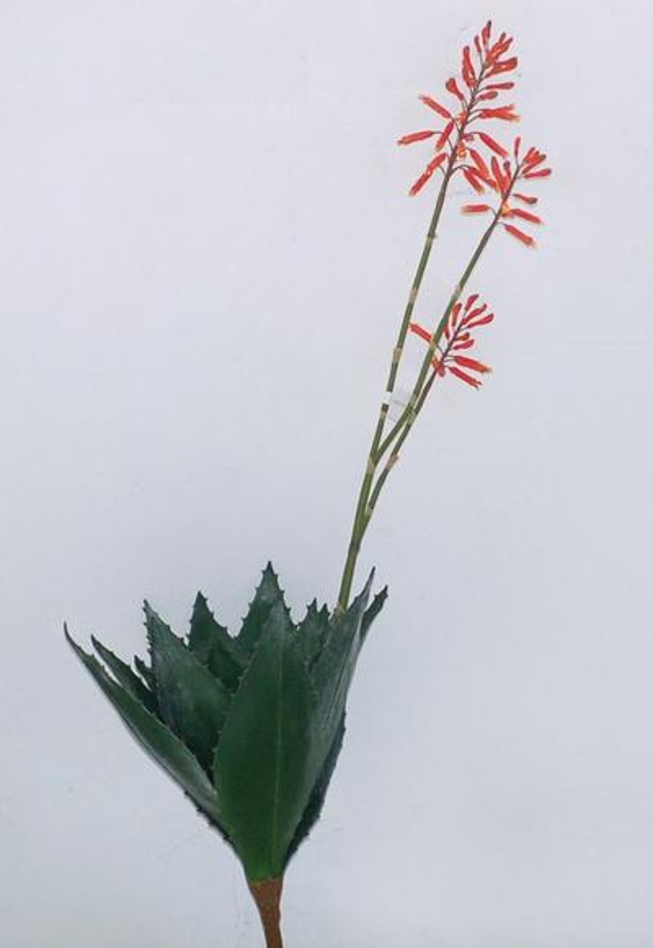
**Question:** In the real world, how long is the flower stalk at (479, 180)? In metres, please. Tell me briefly.
**Answer:** I'd say 0.52 m.

**Question:** Counting whichever dimension is longest, which is bigger, the green stem at (395, 363) or the plastic stem tip at (270, 909)? Tell me briefly.
**Answer:** my pick is the green stem

**Question:** Which lies at the greater depth: the aloe rosette at (247, 718) or the flower stalk at (479, 180)? Tell me briefly.
**Answer:** The flower stalk is farther.

**Question:** how wide the green leaf at (266, 753) is? In metres, please. Tell me briefly.
**Answer:** roughly 0.08 m

**Question:** bigger one? the green leaf at (266, 753) vs the aloe rosette at (247, 718)
Tell me briefly.
**Answer:** The aloe rosette, by longest dimension.

